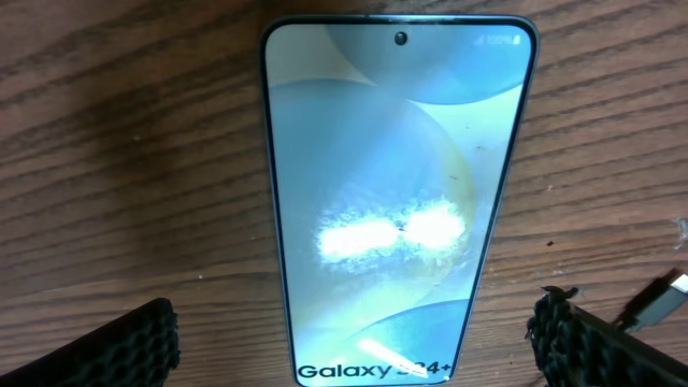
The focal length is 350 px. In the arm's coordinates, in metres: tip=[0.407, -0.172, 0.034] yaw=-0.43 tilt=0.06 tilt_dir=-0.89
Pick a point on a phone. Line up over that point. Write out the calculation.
Phone: at (392, 204)
Going straight down, the gripper lands at: (337, 246)
Offset right in the picture ≈ 0.018 m
Offset up in the picture ≈ 0.017 m
Picture right, in the arm's axes = (cos(yaw), sin(yaw)) = (cos(-0.43), sin(-0.43)) = (0.909, -0.417)
Picture up, in the arm's axes = (-sin(yaw), cos(yaw)) = (0.417, 0.909)
Move = offset right * picture right + offset up * picture up = 0.018 * (0.909, -0.417) + 0.017 * (0.417, 0.909) = (0.023, 0.008) m
Target = tip + move = (0.407, -0.172) + (0.023, 0.008) = (0.430, -0.164) m
Distance to move = sqrt(0.023^2 + 0.008^2) = 0.024 m
Lined up before moving (within 0.02 m)? 0.024 >= 0.02, so no
